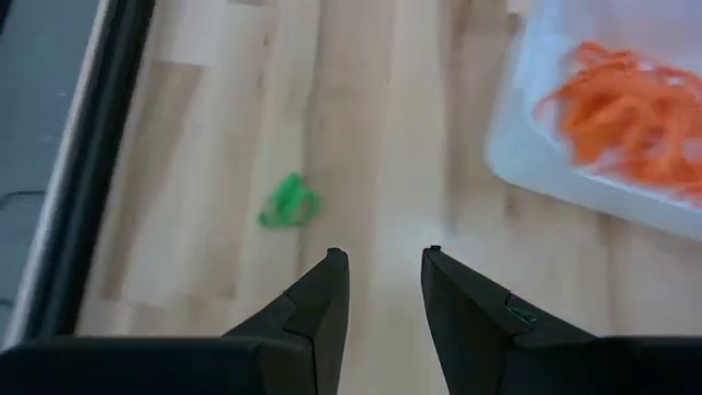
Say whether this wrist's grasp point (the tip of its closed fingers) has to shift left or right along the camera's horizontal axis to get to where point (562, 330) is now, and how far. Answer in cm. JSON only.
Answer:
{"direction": "right", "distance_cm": 2.5}

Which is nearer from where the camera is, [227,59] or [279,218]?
[279,218]

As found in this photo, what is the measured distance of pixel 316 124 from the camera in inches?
10.00

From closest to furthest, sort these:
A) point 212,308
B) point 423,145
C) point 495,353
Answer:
1. point 495,353
2. point 212,308
3. point 423,145

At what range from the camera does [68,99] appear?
0.808ft

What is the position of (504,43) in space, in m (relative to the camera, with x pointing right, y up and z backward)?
(0.114, 0.120, -0.269)

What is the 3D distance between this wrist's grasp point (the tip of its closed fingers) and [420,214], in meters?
0.138

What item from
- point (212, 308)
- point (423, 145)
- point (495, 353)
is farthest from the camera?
point (423, 145)

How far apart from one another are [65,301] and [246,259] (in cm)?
11.2

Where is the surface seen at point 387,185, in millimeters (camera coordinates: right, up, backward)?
(23, 11, -246)

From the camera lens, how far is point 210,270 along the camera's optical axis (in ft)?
0.764

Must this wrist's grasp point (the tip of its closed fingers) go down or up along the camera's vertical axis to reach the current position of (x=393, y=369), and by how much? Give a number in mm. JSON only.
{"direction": "down", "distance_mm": 87}

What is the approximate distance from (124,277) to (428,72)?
0.254m

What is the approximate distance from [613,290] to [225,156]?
0.914 feet

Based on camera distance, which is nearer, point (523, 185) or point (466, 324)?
point (466, 324)

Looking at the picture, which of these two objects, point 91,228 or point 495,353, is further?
point 91,228

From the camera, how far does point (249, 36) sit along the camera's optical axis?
0.874 feet

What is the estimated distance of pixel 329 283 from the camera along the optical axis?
0.080 m

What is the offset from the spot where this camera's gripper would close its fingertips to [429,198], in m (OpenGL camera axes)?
(0.042, 0.021, -0.135)

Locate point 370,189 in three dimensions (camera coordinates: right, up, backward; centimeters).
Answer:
(1.1, 0.8, -24.5)

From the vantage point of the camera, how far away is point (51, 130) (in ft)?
0.803

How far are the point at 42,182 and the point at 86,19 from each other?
0.125 m

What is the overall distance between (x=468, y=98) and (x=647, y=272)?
0.556 feet

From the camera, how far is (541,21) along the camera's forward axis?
0.256 meters

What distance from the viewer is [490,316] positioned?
6.5cm

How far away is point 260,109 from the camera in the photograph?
0.255 m
